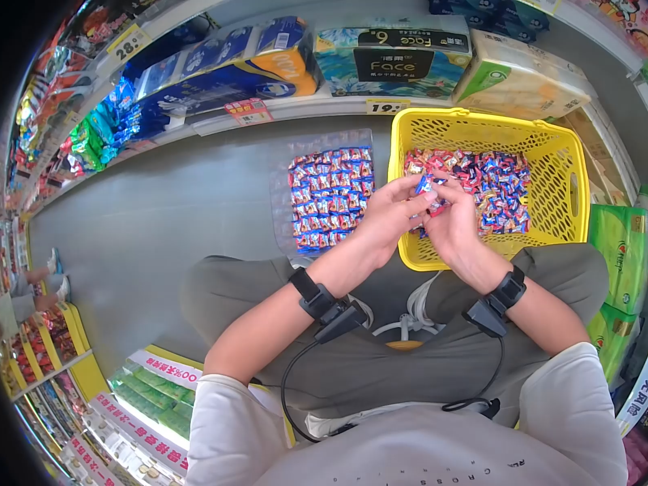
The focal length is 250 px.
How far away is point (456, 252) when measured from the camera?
0.291 metres

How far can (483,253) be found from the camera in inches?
10.54

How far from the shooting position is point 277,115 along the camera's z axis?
0.572m

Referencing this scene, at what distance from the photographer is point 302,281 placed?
0.938 feet

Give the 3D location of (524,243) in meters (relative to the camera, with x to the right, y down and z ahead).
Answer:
(0.497, -0.004, 0.475)

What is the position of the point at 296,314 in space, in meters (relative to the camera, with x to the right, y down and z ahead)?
(-0.033, 0.082, 0.280)

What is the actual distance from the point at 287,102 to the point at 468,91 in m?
0.416

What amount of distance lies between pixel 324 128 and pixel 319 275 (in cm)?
50.6

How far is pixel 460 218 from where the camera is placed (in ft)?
0.939

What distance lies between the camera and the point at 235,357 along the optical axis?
0.849 ft

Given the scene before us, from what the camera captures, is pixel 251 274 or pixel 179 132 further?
pixel 179 132

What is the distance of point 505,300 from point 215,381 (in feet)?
1.235

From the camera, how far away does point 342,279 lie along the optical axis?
28.4 centimetres

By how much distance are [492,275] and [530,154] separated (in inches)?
19.89

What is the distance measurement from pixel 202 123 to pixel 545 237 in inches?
39.28

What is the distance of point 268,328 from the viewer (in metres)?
0.267

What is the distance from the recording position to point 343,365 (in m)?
0.377

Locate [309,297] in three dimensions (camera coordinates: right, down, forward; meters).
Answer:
(-0.017, 0.061, 0.278)

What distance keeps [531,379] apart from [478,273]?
18.8cm
